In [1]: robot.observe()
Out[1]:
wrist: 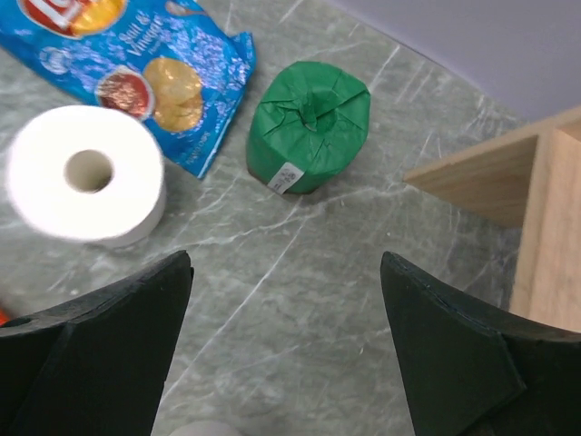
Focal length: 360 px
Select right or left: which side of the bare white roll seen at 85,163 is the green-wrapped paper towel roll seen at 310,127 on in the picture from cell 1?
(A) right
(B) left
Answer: (A) right
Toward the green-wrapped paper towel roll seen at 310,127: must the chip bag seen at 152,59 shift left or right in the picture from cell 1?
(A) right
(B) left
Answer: (A) right
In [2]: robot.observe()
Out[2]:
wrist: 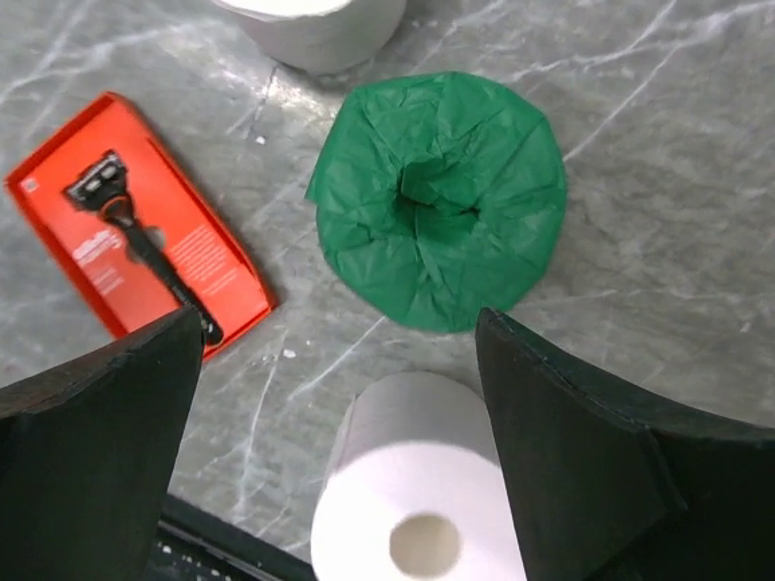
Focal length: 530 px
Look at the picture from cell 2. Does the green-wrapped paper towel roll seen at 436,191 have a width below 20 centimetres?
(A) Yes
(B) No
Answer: (A) Yes
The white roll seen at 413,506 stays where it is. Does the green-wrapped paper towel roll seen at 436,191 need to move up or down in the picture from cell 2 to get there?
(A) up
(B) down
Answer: (B) down
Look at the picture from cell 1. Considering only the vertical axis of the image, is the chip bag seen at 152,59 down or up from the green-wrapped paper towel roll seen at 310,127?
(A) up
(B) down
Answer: (A) up
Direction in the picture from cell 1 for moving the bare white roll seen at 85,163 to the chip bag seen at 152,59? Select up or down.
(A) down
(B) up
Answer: (B) up
